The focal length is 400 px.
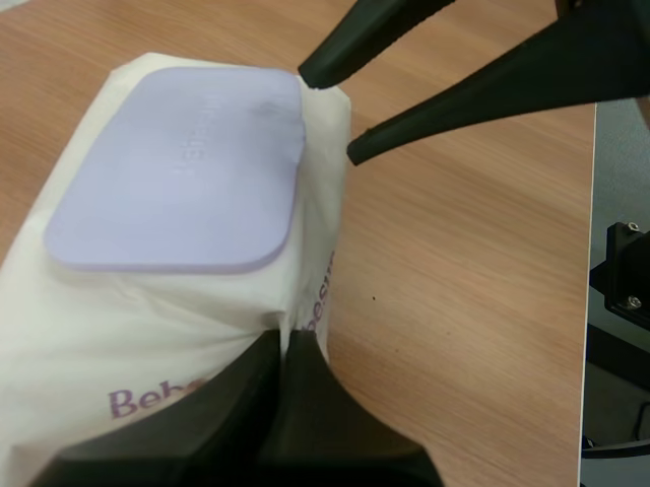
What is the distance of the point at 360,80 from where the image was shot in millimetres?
327

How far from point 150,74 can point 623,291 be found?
30.4 cm

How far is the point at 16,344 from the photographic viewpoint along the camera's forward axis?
0.351ft

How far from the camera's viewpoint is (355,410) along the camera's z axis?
0.07m

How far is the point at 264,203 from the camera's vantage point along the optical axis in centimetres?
12.2

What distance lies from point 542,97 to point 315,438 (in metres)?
0.09

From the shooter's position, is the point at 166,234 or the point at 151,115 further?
the point at 151,115

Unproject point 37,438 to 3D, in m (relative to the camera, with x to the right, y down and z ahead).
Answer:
(-0.077, 0.051, 0.102)

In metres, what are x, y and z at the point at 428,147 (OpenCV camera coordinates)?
(0.072, -0.072, 0.297)

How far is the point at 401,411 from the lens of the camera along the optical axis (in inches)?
7.31

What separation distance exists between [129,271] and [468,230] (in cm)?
21.0

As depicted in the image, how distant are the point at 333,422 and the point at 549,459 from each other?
0.575ft

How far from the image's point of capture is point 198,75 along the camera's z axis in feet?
0.56

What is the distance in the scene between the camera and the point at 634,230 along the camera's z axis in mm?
286

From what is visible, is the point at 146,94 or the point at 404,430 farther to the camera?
the point at 404,430

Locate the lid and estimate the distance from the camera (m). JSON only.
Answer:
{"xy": [182, 172], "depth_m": 0.127}

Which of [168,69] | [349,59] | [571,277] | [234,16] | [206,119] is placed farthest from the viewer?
[234,16]

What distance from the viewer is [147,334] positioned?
4.34 inches
